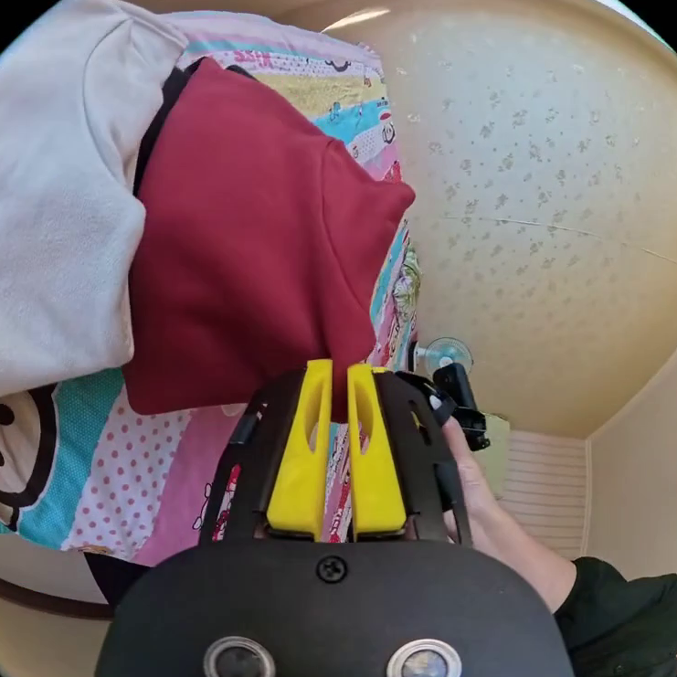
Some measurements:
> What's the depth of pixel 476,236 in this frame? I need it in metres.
About 1.30 metres
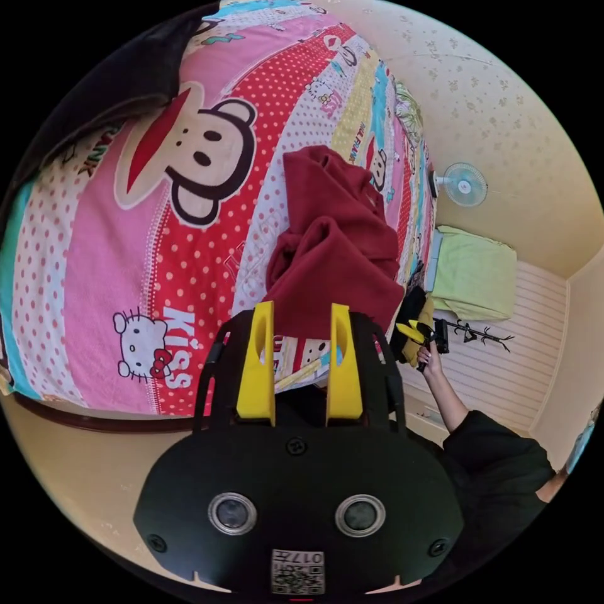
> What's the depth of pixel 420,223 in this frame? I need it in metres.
About 0.83 metres
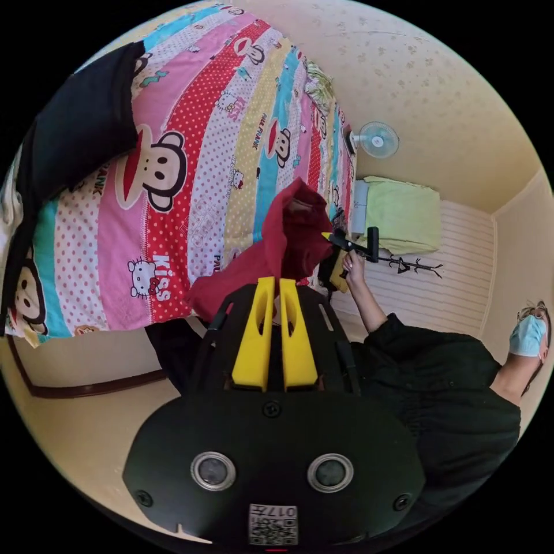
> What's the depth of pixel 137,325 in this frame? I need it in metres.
About 0.29 metres
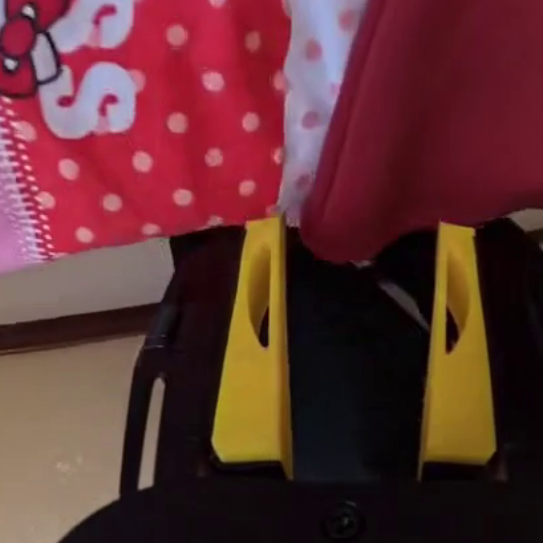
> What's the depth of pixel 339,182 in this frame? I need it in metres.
About 0.16 metres
